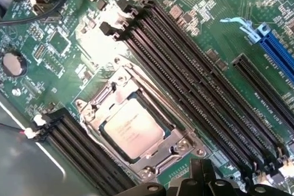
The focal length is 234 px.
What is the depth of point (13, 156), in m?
0.20
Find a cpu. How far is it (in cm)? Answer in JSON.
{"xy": [133, 128], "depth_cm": 18.5}
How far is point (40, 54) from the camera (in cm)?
19.8
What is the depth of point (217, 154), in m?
0.18
